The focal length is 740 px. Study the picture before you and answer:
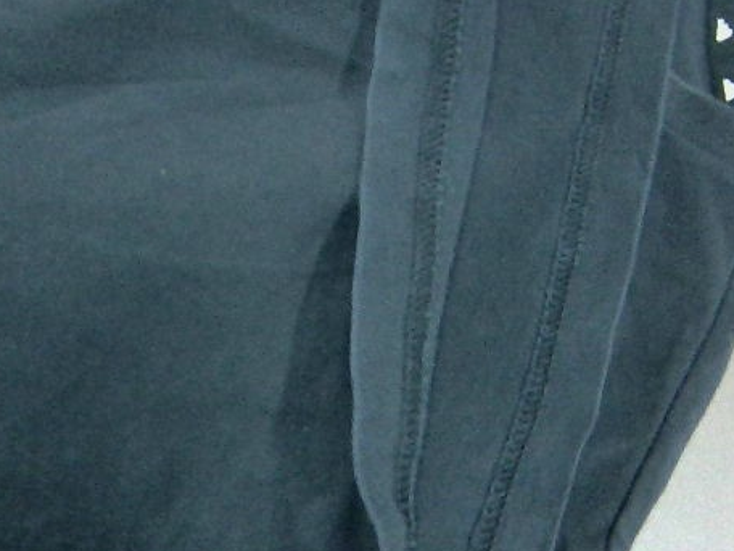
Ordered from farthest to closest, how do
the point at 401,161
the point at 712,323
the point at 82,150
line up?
the point at 712,323 > the point at 401,161 > the point at 82,150

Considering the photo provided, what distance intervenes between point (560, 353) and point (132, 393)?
10.7cm

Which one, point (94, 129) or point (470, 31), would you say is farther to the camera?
point (470, 31)

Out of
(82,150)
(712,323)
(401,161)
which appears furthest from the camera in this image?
(712,323)

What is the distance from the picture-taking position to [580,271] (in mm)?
201

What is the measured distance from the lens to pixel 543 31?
8.12 inches

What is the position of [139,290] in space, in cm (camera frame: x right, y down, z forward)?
(-5.0, 0.3, 16.1)

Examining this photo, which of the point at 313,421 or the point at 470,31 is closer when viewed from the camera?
the point at 313,421

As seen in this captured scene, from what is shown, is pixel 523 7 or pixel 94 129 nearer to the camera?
pixel 94 129

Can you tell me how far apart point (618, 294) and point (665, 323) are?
1.9 cm

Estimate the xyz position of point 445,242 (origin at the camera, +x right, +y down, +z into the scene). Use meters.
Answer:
(0.020, -0.008, 0.189)

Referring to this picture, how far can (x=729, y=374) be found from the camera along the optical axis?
0.222m

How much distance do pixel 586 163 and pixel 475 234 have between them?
0.040 m

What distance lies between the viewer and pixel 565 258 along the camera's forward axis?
20.1 cm

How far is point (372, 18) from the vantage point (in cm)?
19.1

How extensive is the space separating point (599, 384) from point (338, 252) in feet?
0.254

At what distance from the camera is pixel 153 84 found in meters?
0.170

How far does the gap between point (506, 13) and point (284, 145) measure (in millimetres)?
75

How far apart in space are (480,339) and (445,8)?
88 mm

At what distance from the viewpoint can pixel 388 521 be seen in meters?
0.175

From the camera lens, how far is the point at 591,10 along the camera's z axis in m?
0.212

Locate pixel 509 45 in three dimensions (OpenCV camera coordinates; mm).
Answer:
(39, -62, 203)

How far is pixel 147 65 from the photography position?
170 mm
